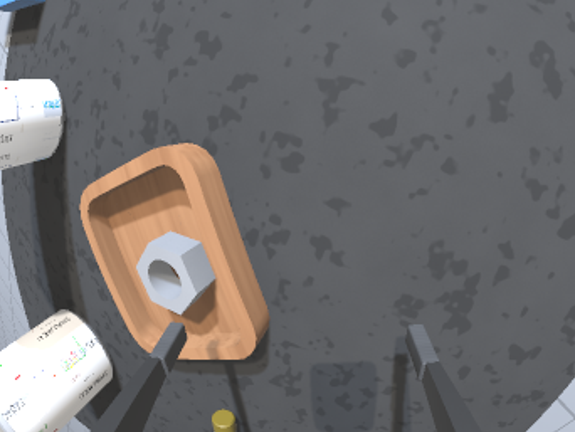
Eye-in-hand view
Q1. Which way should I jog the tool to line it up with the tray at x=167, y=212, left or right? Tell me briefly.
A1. Hmm, left.

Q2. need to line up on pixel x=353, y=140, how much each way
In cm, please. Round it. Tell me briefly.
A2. You'd go 2 cm right and 7 cm up.

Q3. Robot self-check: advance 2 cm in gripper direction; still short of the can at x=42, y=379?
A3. no

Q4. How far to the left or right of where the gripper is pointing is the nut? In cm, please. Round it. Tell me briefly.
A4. Roughly 7 cm left.

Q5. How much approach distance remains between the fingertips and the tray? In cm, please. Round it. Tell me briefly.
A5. About 4 cm, forward only.

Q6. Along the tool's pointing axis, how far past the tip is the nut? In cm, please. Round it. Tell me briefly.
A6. About 4 cm, forward only.

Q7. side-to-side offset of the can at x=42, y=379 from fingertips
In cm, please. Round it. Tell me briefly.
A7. Around 18 cm left.

